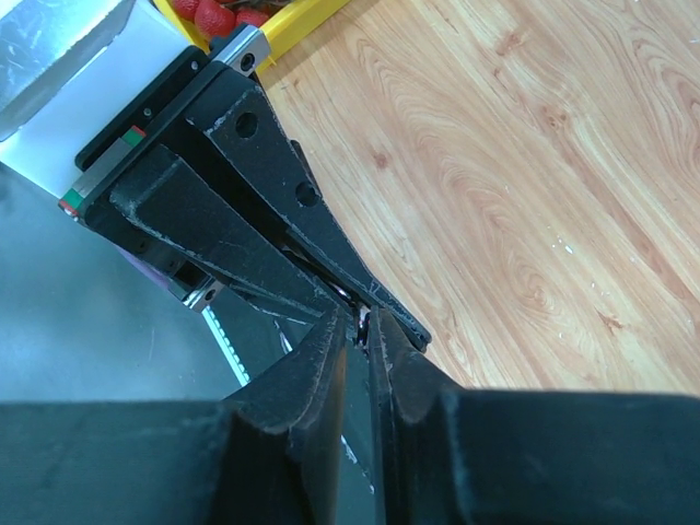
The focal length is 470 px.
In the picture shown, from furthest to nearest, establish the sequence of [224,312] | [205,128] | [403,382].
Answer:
[224,312] → [205,128] → [403,382]

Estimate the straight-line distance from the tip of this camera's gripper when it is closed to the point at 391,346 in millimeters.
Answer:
44

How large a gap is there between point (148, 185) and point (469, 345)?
37.2 cm

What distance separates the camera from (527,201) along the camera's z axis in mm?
440

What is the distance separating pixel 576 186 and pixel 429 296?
0.171 metres

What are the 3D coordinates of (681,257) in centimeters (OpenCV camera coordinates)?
(29.3, -0.4, 40.6)

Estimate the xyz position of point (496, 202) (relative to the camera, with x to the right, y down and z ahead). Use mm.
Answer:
(140, -57, 447)

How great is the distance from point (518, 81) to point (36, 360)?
61.8cm

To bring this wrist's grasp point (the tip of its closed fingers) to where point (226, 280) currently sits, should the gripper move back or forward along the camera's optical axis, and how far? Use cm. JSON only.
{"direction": "forward", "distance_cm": 3.4}

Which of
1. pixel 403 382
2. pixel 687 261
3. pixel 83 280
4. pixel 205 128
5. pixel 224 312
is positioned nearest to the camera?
pixel 403 382

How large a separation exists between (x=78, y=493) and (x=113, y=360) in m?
0.565

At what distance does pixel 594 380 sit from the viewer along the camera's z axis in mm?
415

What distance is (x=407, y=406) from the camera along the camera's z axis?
73mm

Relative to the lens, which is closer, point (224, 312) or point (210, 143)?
point (210, 143)

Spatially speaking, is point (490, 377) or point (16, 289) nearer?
point (490, 377)

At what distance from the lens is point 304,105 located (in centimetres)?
50.2

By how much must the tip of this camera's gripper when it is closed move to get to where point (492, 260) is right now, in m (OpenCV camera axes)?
(0.140, -0.019, 0.295)

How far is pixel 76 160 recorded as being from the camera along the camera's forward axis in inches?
5.21

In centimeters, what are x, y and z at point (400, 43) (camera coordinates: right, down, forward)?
(5.3, -22.7, 48.2)

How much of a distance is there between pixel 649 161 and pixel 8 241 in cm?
71.3

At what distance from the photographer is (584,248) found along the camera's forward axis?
16.75 inches

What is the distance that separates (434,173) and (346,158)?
0.305ft

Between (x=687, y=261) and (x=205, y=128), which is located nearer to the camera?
(x=205, y=128)

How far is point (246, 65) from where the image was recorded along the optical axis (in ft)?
0.487

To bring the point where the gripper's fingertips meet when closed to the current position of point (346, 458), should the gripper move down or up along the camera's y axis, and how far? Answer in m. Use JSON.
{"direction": "down", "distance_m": 0.173}

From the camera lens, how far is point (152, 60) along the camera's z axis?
0.134 metres

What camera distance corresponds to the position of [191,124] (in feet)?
0.434
